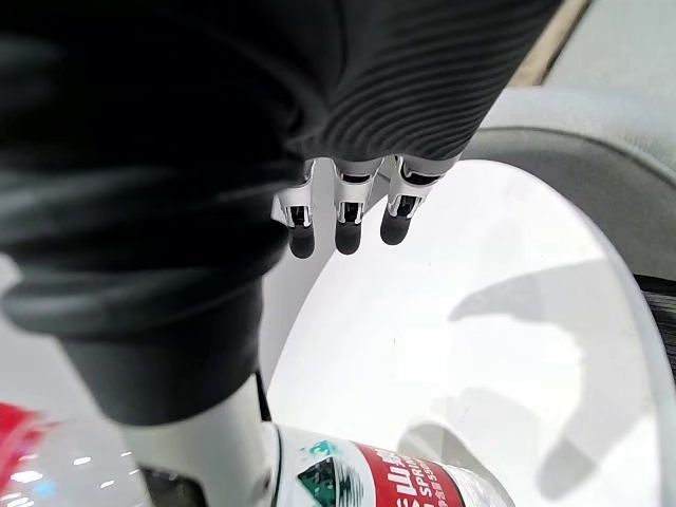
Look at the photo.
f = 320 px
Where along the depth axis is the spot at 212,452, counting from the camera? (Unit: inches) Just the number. 2.8
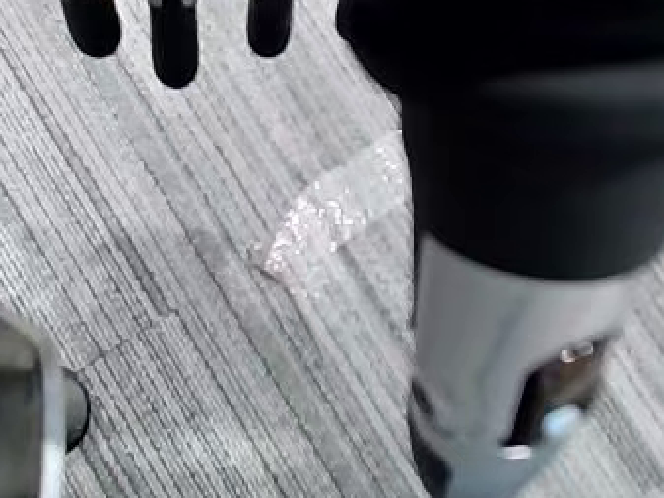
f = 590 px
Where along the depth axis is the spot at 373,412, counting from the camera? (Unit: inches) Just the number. 18.0
